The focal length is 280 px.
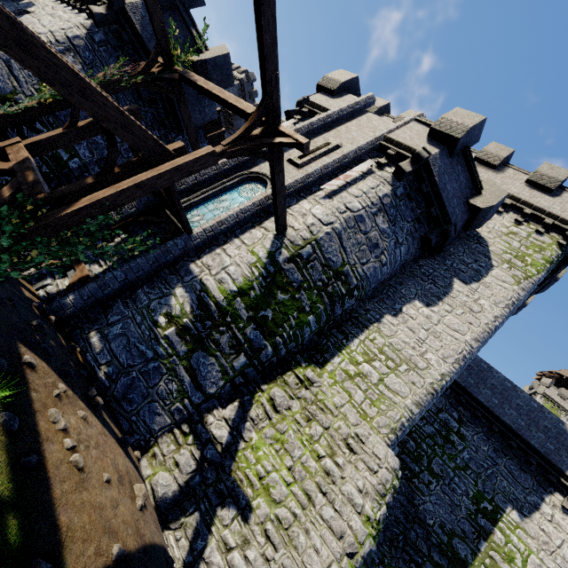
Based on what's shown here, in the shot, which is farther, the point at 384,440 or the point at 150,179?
the point at 384,440

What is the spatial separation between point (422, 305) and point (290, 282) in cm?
601

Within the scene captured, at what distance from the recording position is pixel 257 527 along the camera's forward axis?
22.8 feet

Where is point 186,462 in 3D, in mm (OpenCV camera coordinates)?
(-2624, 4828, 7668)

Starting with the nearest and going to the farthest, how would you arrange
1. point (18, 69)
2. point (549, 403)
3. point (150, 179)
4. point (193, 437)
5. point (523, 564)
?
point (150, 179)
point (193, 437)
point (18, 69)
point (523, 564)
point (549, 403)

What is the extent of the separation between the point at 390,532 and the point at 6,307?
57.5ft

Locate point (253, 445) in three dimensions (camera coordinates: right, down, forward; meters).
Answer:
(-0.89, 4.67, 8.24)

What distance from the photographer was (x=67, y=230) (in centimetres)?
539

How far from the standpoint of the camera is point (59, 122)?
1149cm

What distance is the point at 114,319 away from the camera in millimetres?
8070

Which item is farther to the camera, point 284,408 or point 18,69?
point 18,69

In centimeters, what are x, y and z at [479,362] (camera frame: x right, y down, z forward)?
(1242, 499, 1803)

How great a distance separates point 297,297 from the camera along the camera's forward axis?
31.6ft

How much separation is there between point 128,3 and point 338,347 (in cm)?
1651

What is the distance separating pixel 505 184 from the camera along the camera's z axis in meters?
15.5

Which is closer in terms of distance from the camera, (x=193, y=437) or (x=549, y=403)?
(x=193, y=437)

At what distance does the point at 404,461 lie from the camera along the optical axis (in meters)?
15.6

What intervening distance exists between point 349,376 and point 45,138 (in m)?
11.6

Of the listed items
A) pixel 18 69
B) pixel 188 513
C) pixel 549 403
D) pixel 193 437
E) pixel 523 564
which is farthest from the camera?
pixel 549 403

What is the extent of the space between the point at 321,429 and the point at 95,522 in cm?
608

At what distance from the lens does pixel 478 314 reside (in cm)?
1141

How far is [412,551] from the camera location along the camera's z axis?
13.1 meters

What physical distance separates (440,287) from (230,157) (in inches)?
403
